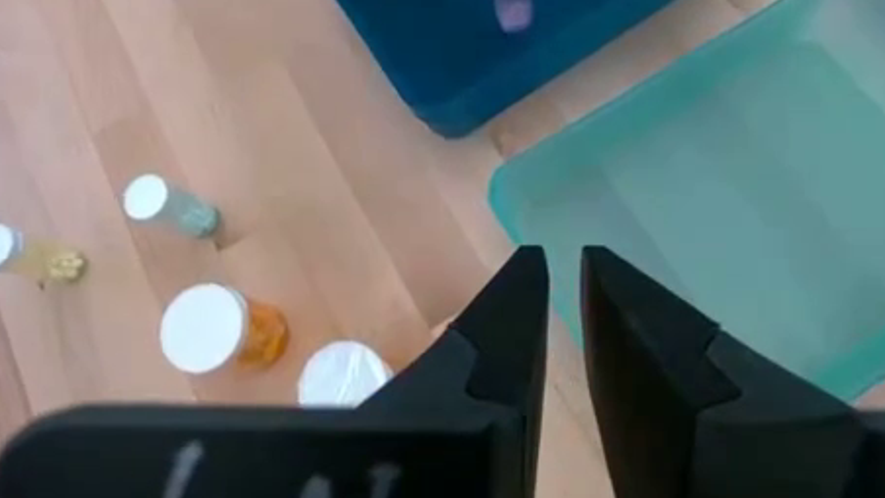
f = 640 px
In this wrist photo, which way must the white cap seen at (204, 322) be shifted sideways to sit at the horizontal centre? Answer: right
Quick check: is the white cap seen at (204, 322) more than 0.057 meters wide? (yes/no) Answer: no
